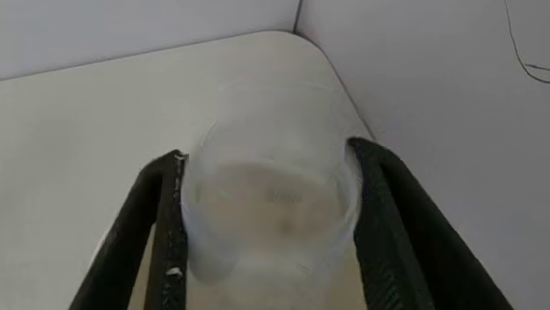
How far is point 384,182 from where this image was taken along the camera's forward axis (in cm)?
12.6

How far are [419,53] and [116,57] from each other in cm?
15.2

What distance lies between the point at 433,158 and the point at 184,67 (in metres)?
0.133

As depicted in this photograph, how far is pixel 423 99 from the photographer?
9.11 inches

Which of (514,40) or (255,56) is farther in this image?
(255,56)

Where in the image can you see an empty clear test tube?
(271, 217)

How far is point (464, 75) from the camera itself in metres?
0.206

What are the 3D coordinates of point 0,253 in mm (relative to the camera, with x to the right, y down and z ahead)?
(-112, 40, 222)

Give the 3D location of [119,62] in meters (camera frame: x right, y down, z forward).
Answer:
(-0.080, -0.047, 0.291)

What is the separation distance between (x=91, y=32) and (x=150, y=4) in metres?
0.032

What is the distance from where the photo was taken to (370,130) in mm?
279

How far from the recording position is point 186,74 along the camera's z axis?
0.958 feet

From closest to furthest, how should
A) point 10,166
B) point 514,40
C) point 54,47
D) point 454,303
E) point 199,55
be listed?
point 454,303, point 514,40, point 10,166, point 54,47, point 199,55

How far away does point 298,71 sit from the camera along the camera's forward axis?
11.89 inches

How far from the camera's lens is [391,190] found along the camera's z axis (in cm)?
12.6

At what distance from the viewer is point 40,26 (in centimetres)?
26.0

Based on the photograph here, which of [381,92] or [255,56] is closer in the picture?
[381,92]

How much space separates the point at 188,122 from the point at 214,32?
0.061 metres
